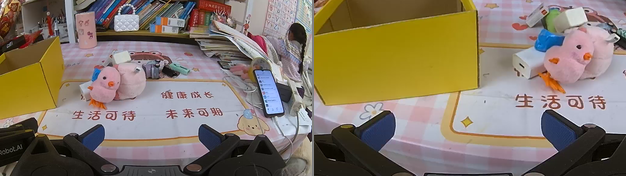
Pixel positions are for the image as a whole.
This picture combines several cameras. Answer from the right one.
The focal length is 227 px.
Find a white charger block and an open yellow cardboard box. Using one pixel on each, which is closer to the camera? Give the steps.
White charger block: at (524, 65), depth ≈ 32.6 cm
Open yellow cardboard box: at (395, 58), depth ≈ 26.6 cm
Depths: 26.6 < 32.6
Closer to the camera: open yellow cardboard box
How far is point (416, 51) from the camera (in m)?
0.265
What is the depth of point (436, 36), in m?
0.256
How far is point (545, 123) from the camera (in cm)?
12.9
